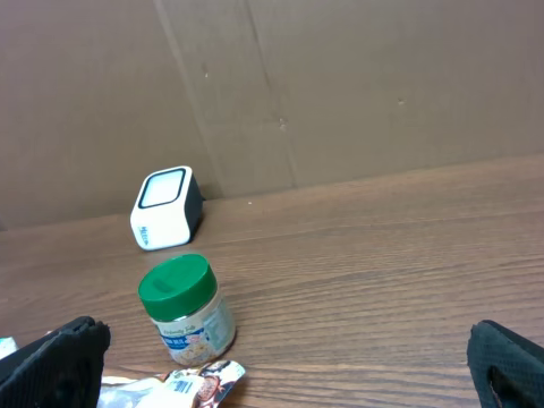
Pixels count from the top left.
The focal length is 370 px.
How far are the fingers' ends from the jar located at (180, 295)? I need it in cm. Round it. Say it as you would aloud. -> twenty-three centimetres
